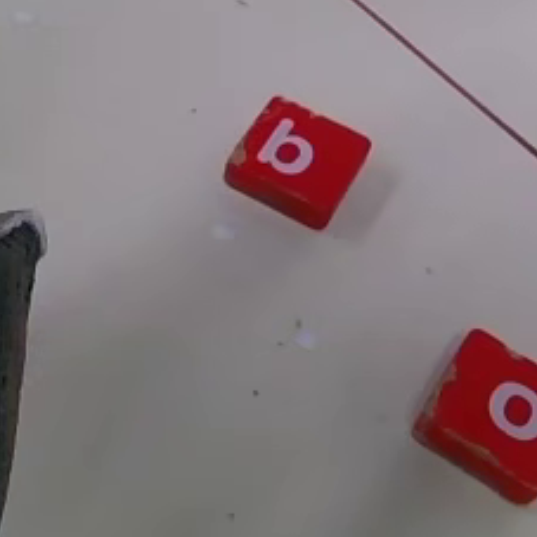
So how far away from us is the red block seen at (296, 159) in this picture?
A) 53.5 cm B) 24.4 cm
B) 24.4 cm
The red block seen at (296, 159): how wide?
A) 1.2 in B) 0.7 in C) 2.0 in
A) 1.2 in
